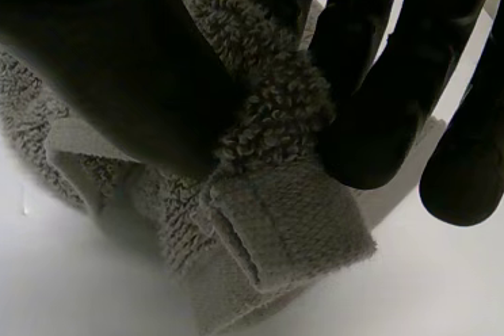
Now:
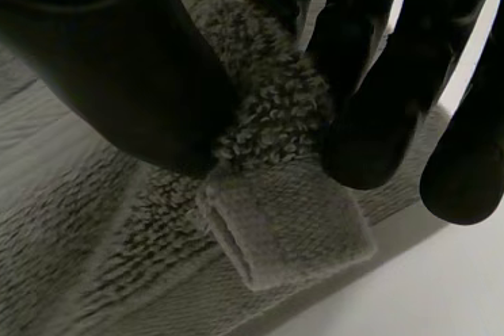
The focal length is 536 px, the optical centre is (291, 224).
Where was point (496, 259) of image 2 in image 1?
out of view
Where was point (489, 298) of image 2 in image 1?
out of view
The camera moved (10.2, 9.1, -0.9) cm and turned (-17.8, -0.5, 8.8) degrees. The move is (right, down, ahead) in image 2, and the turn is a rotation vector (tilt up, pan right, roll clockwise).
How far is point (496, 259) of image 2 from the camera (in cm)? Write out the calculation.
Same point in image 1: out of view, so can't triangulate
Depth by eye ≈ 28.0 cm
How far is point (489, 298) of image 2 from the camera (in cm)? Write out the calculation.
Same point in image 1: out of view, so can't triangulate
Depth by eye ≈ 26.8 cm
